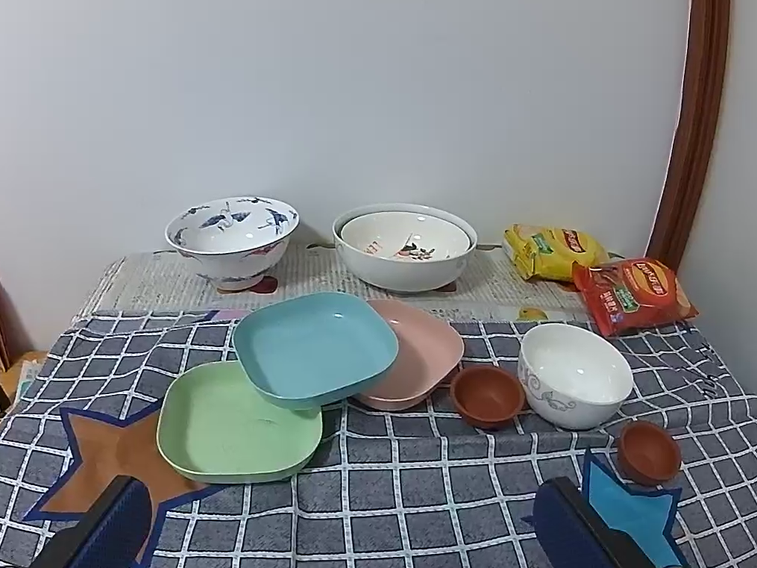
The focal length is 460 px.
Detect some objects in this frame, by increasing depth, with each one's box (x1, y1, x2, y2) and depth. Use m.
1. small brown bowl: [616, 421, 682, 487], 0.367 m
2. green square plate: [157, 361, 322, 484], 0.414 m
3. small brown bowl: [450, 365, 525, 429], 0.442 m
4. white bowl: [518, 323, 633, 430], 0.446 m
5. blue square plate: [233, 293, 398, 408], 0.453 m
6. pink square plate: [357, 299, 464, 411], 0.496 m
7. red chip bag: [573, 258, 699, 337], 0.527 m
8. yellow chip bag: [504, 224, 609, 282], 0.612 m
9. white bowl: [166, 196, 298, 291], 0.660 m
10. white bowl: [333, 203, 477, 293], 0.679 m

